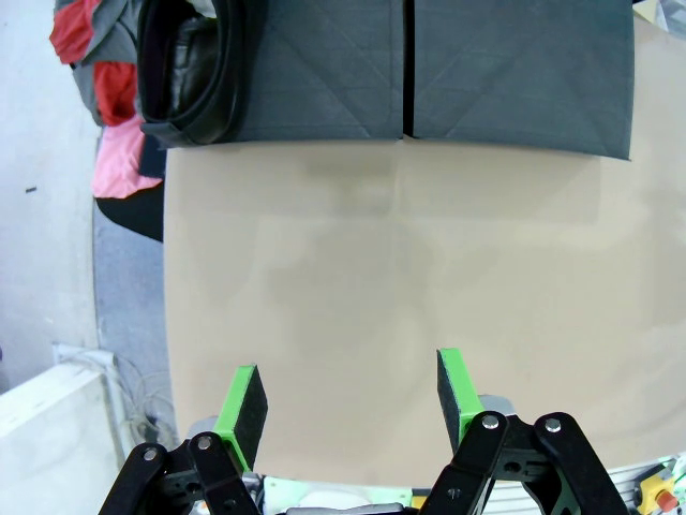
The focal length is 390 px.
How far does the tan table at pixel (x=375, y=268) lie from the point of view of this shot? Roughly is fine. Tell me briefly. The depth of the tan table at pixel (x=375, y=268) is 0.38 m.
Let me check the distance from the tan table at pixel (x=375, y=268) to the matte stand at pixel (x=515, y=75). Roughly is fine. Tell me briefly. The tan table at pixel (x=375, y=268) and the matte stand at pixel (x=515, y=75) are 0.22 m apart.
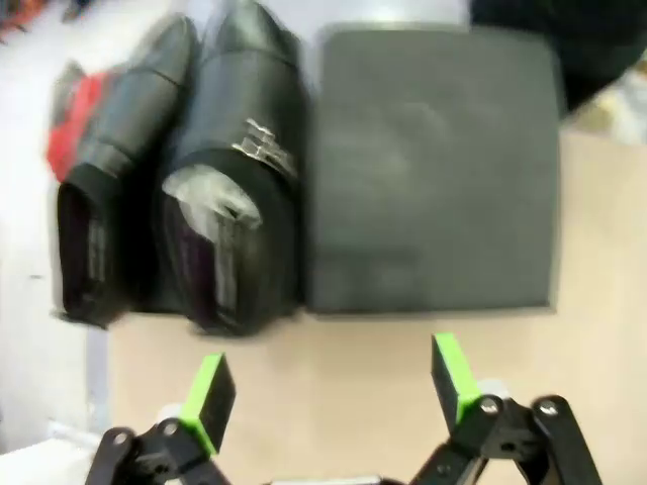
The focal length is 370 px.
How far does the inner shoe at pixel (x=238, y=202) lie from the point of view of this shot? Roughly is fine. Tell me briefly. The depth of the inner shoe at pixel (x=238, y=202) is 0.21 m.
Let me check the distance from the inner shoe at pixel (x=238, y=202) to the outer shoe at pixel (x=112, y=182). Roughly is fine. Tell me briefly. The inner shoe at pixel (x=238, y=202) and the outer shoe at pixel (x=112, y=182) are 0.10 m apart.
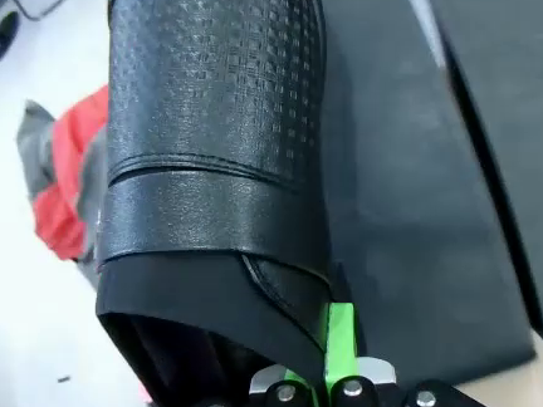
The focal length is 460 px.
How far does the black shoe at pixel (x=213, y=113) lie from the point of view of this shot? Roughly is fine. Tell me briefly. The depth of the black shoe at pixel (x=213, y=113) is 0.11 m.
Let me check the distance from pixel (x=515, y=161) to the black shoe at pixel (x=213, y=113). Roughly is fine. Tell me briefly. Pixel (x=515, y=161) and the black shoe at pixel (x=213, y=113) are 0.19 m apart.
